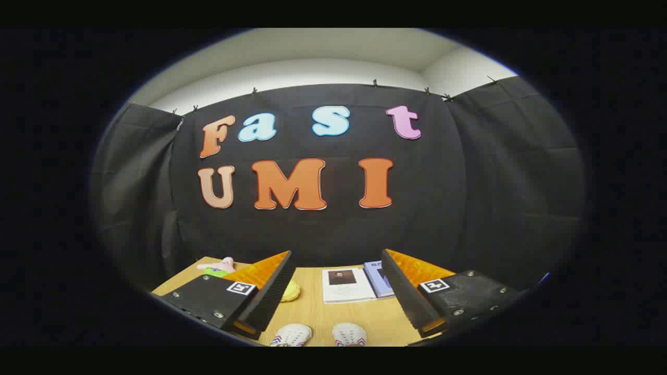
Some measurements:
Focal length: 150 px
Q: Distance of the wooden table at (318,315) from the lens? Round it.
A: 40 centimetres
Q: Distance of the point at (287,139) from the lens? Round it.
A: 69 centimetres
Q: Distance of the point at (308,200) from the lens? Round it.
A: 70 centimetres
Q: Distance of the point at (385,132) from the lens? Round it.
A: 70 centimetres
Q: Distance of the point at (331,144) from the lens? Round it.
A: 70 centimetres
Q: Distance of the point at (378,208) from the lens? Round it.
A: 71 centimetres
